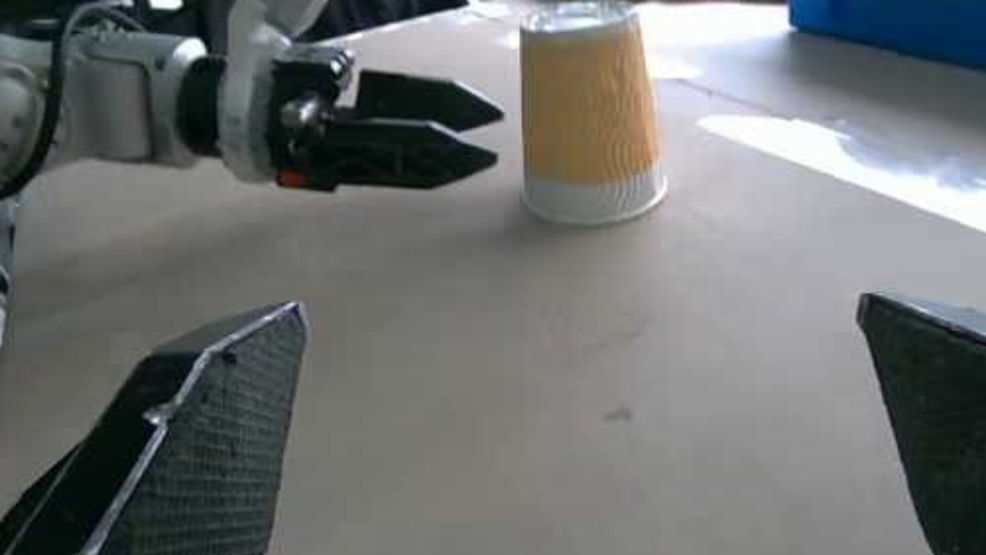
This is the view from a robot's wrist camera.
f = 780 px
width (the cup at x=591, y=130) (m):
0.06
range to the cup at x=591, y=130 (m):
0.33
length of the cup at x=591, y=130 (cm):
10
